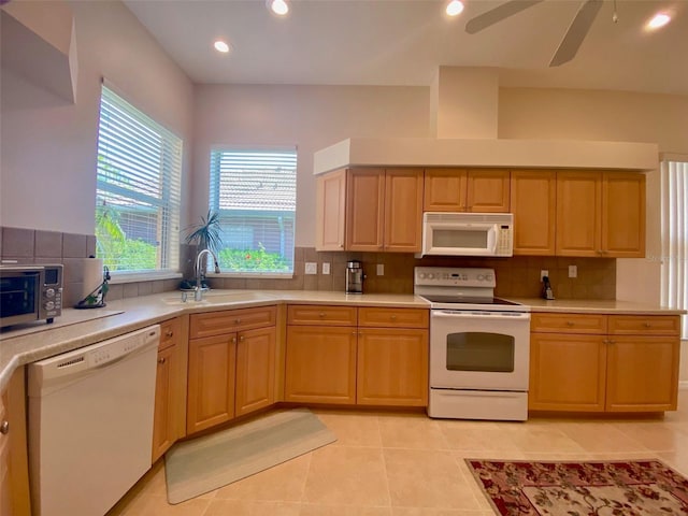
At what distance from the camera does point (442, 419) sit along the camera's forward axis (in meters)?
2.36

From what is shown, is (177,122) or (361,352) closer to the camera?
(361,352)

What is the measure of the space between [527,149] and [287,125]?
7.55 ft

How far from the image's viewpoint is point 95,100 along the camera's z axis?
1.95 metres

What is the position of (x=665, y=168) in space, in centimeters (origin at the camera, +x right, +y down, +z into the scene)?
(328, -91, 303)

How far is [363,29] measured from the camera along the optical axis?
7.70 feet

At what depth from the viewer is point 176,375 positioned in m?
1.84

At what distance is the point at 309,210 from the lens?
123 inches

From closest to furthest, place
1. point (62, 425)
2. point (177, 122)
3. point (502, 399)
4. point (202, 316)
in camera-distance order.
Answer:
point (62, 425)
point (202, 316)
point (502, 399)
point (177, 122)

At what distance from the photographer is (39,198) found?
1640mm

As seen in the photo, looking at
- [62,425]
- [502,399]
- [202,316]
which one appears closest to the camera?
[62,425]

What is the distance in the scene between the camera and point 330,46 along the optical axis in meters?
2.54

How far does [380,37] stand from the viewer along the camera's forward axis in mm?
2418

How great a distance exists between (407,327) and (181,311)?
1.65 meters

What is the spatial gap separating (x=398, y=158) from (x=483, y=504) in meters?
2.44

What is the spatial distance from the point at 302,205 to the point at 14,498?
2.62 m

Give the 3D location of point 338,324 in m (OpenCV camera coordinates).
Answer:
(-0.05, 0.54, 2.44)

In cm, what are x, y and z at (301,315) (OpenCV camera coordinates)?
(-35, 47, 245)

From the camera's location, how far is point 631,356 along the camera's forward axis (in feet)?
7.76

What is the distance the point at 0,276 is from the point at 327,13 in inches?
97.1

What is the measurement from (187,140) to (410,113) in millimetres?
2309

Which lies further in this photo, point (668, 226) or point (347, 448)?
point (668, 226)
